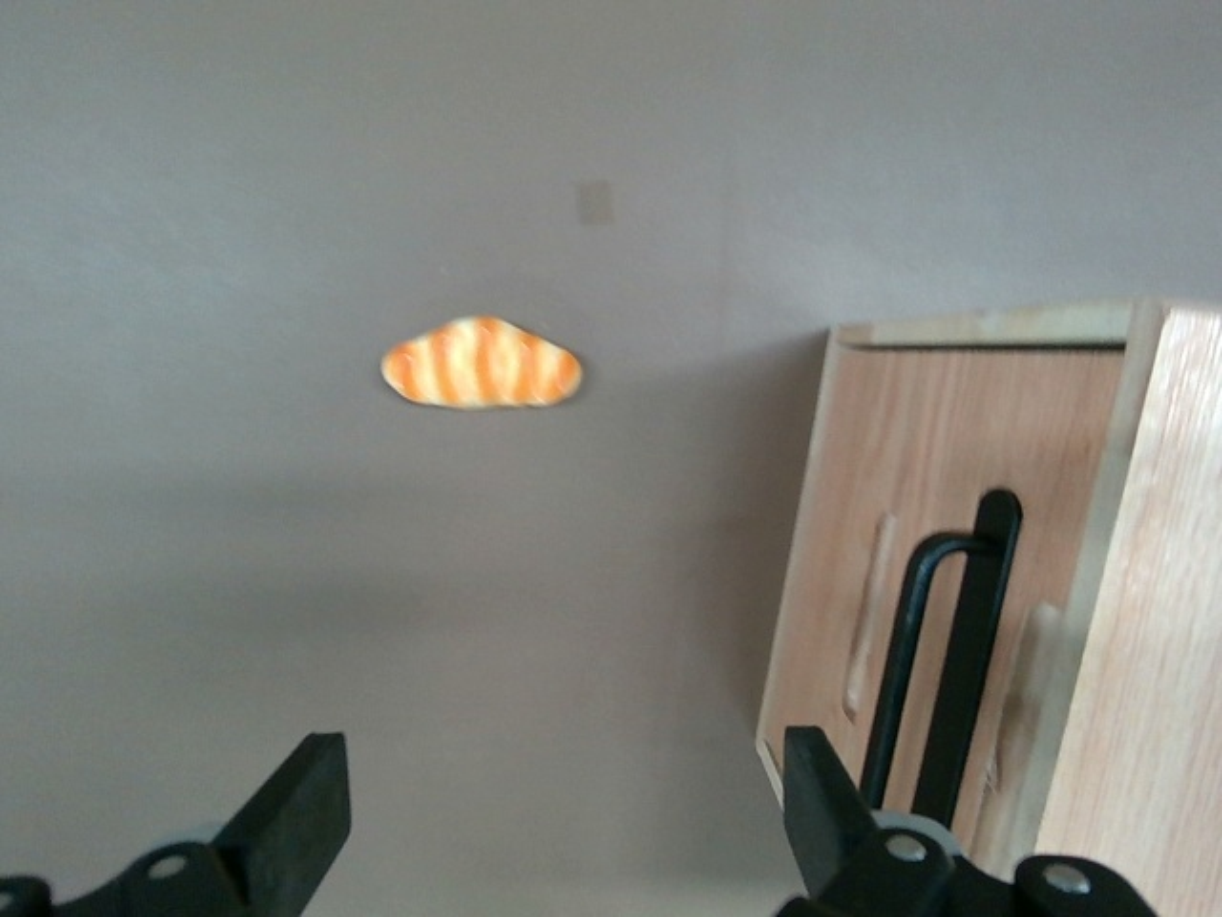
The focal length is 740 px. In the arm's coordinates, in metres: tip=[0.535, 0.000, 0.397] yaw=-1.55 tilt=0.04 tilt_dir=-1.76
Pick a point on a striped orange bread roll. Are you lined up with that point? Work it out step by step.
Striped orange bread roll: at (482, 363)
Spot straight below the gripper: (576, 448)
Error right in the image ≈ -0.063 m
Error up in the image ≈ 0.064 m
Image right, in the arm's axes = (cos(yaw), sin(yaw)) = (cos(-1.55), sin(-1.55)) = (0.021, -1.000)
Image up, in the arm's axes = (-sin(yaw), cos(yaw)) = (1.000, 0.021)
Move = error right × image right + error up × image up = -0.063 × (0.021, -1.000) + 0.064 × (1.000, 0.021) = (0.063, 0.064) m
New position = tip + move = (0.535, 0.000) + (0.063, 0.064) = (0.598, 0.064) m
Length of the move = √(0.063² + 0.064²) = 0.090 m
Lined up (within 0.02 m)? 0.090 ≥ 0.02, so no
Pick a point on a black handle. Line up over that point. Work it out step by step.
Black handle: at (970, 650)
Spot straight below the gripper: (576, 448)
Error right in the image ≈ 0.166 m
Error up in the image ≈ -0.050 m
Image right, in the arm's axes = (cos(yaw), sin(yaw)) = (cos(-1.55), sin(-1.55)) = (0.021, -1.000)
Image up, in the arm's axes = (-sin(yaw), cos(yaw)) = (1.000, 0.021)
Move = error right × image right + error up × image up = 0.166 × (0.021, -1.000) + (-0.050) × (1.000, 0.021) = (-0.047, -0.167) m
New position = tip + move = (0.535, 0.000) + (-0.047, -0.167) = (0.488, -0.167) m
Length of the move = √((-0.047)² + (-0.167)²) = 0.173 m
Lined up already (within 0.02 m)? 0.173 ≥ 0.02, so no
